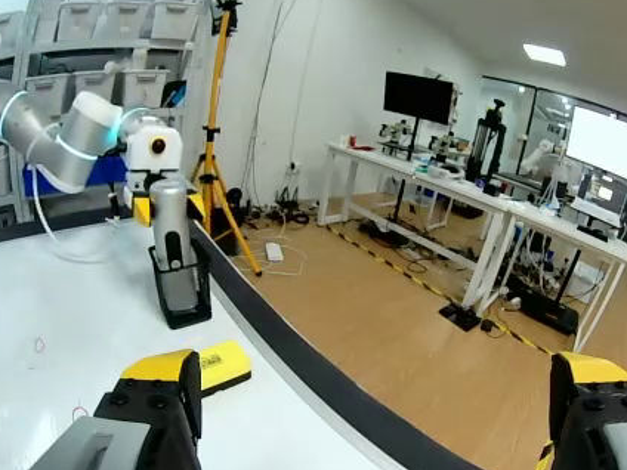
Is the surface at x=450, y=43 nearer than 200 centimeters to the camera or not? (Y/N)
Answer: N.
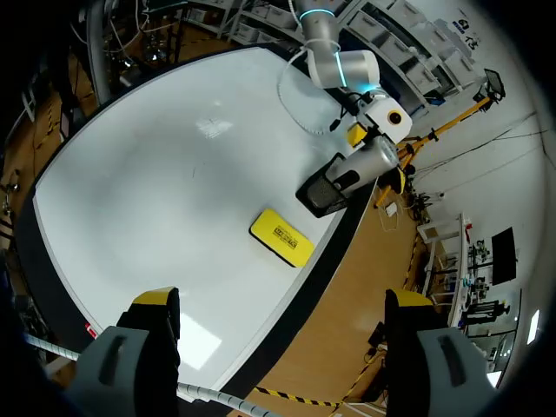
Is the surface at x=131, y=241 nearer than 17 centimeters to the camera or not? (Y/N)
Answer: N.
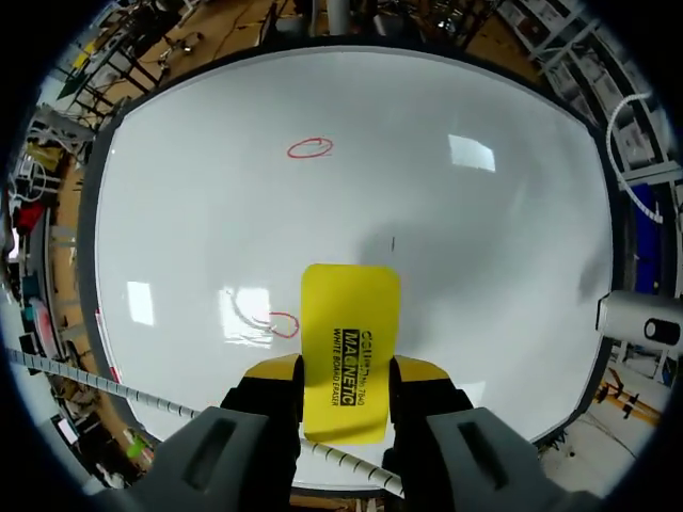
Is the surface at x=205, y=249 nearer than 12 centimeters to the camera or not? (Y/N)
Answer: N.
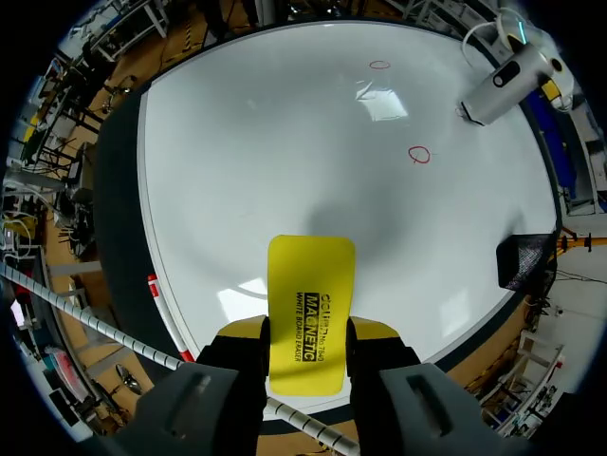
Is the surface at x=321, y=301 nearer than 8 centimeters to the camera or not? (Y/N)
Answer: N.
